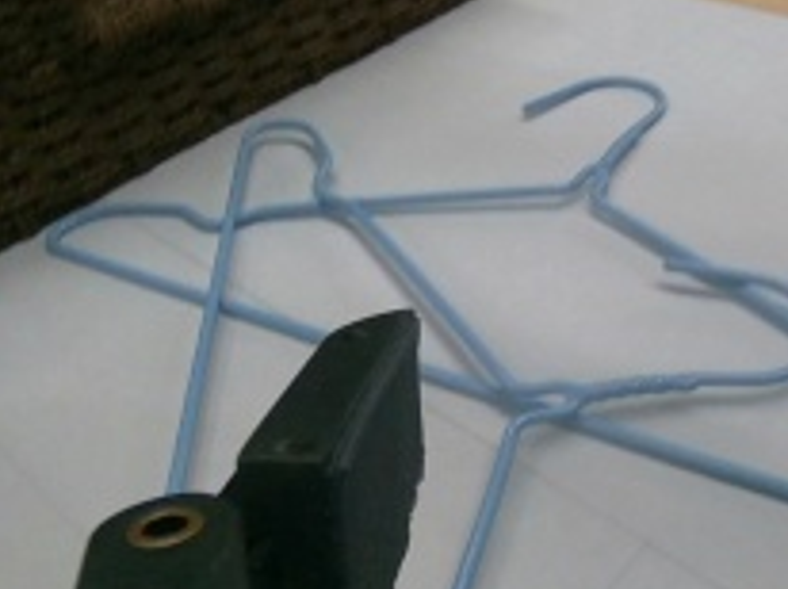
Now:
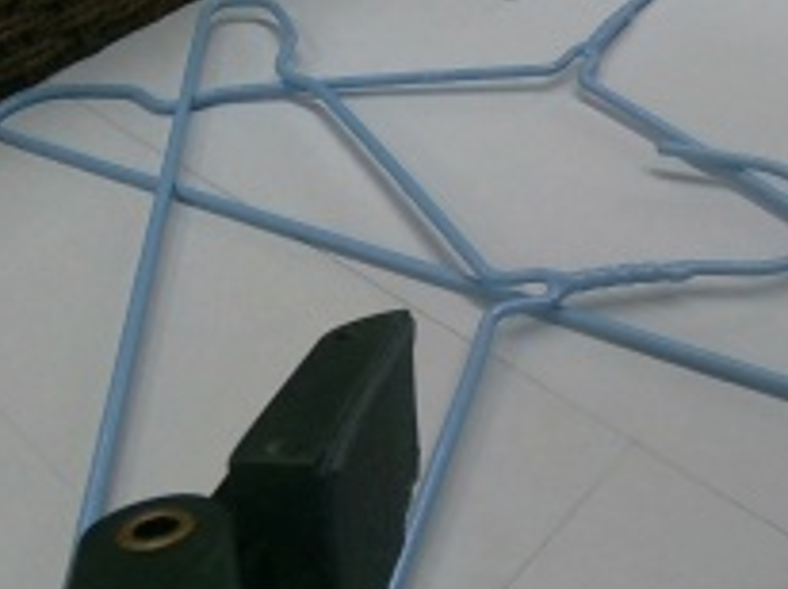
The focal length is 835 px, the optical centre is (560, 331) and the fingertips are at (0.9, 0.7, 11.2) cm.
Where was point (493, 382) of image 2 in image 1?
[518, 488]
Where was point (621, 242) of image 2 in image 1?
[632, 355]
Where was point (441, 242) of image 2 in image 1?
[468, 355]
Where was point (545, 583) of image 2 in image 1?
out of view
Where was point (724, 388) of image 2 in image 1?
[730, 491]
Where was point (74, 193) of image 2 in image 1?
[129, 306]
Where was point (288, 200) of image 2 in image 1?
[326, 314]
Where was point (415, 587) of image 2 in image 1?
out of view
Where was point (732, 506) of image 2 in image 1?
out of view
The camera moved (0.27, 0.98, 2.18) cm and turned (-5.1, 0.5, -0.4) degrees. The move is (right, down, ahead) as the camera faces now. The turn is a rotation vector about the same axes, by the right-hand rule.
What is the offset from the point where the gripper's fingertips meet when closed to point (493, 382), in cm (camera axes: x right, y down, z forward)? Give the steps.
In image 1: (518, 488)
Lens distortion: small
Corrected for the turn = (518, 488) rotated by (5.1, -0.5, 0.4) degrees = (510, 412)
Shift in y = 412 - 382 = 30 px
Pixels from centre = 412 - 331 = 81 px
Depth = (focal length × move down - pixels from centre × move ahead) / shift = (835 × 0.98 - 81 × 2.18) / 30 = (818.3 - 176.58) / 30 = 641.72 / 30 = 21.4 cm
Right of the camera = (x - centre x) × depth / focal length = (493 - 560) × 21.4 / 835 = -1.7 cm
Down from the camera = (y - centre y) × depth / focal length = (382 - 331) × 21.4 / 835 = 1.3 cm
Offset = (right, down, depth) - fingertips = (-1.7, 1.3, 21.4) - (0.9, 0.7, 11.2) = (-2.6, 0.6, 10.2) cm
Between the fingers? no
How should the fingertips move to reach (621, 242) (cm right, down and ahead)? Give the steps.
In image 1: (632, 355)
Lens distortion: small
Corrected for the turn = (632, 355) rotated by (5.1, -0.5, 0.4) degrees = (625, 281)
Shift in y = 281 - 242 = 39 px
Pixels from centre = 281 - 331 = -50 px
Depth = (focal length × move down - pixels from centre × move ahead) / shift = (835 × 0.98 - (-50) × 2.18) / 39 = (818.3 - (-109)) / 39 = 927.3 / 39 = 23.8 cm
Right of the camera = (x - centre x) × depth / focal length = (621 - 560) × 23.8 / 835 = 1.7 cm
Down from the camera = (y - centre y) × depth / focal length = (242 - 331) × 23.8 / 835 = -2.5 cm
Offset = (right, down, depth) - fingertips = (1.7, -2.5, 23.8) - (0.9, 0.7, 11.2) = (0.8, -3.2, 12.6) cm
Between the fingers? no
